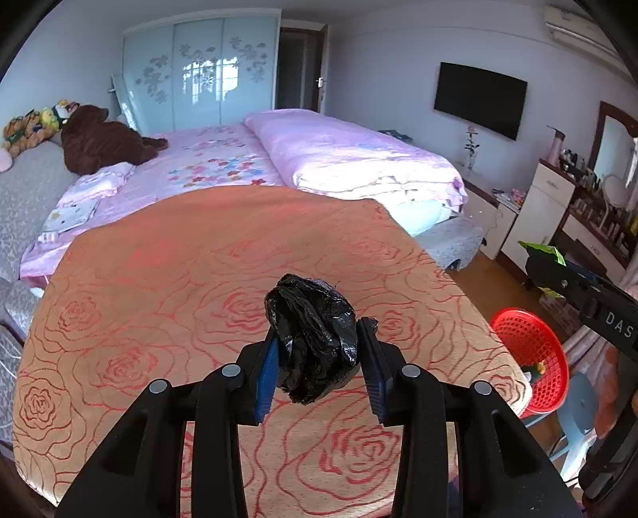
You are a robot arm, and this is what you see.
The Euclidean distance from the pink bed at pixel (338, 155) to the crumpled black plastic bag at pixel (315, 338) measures 77.4 centimetres.
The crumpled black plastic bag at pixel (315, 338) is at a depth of 9.7 centimetres.
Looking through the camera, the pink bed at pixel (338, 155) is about 76.0 centimetres away.
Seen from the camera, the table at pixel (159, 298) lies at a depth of 22.9 centimetres.
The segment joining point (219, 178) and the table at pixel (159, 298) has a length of 74.4 centimetres.
